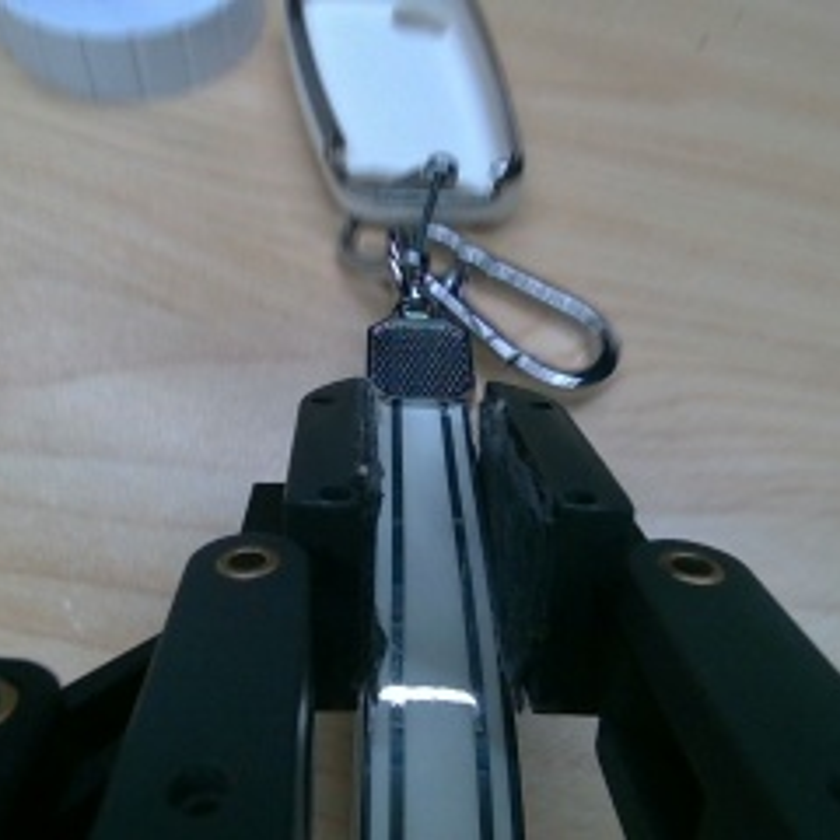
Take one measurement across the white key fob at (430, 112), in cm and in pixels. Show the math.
Actual size ≈ 4.2 cm
Opposite edges: (302, 112), (512, 112)
Apparent size = 512 - 302 = 210 px
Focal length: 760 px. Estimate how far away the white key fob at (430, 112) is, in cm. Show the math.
Distance from the camera = focal length × actual size / apparent size = 760 × 4.2 / 210 = 15.2 cm
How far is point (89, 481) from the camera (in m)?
0.12
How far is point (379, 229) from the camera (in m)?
0.15
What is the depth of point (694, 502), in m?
0.12
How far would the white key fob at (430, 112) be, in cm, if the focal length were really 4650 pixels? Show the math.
Distance from the camera = focal length × actual size / apparent size = 4650 × 4.2 / 210 = 93.0 cm
